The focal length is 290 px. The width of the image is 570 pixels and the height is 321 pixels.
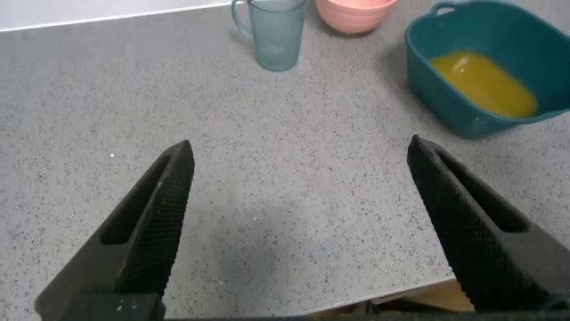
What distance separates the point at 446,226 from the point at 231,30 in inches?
20.60

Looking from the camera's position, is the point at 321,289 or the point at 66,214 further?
the point at 66,214

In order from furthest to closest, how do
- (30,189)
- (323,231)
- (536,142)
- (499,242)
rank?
1. (536,142)
2. (30,189)
3. (323,231)
4. (499,242)

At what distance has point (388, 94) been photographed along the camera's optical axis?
17.40 inches

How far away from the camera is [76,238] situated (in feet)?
1.075

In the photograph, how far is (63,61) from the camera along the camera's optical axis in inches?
19.15

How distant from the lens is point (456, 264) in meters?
0.090

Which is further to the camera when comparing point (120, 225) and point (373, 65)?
point (373, 65)

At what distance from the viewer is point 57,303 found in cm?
6.1

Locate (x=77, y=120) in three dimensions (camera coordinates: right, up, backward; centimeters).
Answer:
(-29.7, 5.7, -41.8)

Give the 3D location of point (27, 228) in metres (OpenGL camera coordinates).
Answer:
(-0.296, -0.081, -0.334)

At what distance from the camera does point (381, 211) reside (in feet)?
1.128

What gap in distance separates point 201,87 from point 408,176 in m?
0.328

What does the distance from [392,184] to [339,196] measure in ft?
0.231

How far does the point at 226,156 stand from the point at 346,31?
303mm

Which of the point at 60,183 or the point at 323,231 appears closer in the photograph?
the point at 323,231

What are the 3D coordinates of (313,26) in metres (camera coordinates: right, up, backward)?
(0.064, 0.246, -0.530)

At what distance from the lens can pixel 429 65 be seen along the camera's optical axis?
0.360 m

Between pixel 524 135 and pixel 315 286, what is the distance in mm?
363

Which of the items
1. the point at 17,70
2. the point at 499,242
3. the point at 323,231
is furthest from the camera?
the point at 17,70

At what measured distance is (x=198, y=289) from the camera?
0.300 m

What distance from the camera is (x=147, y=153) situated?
38.8cm
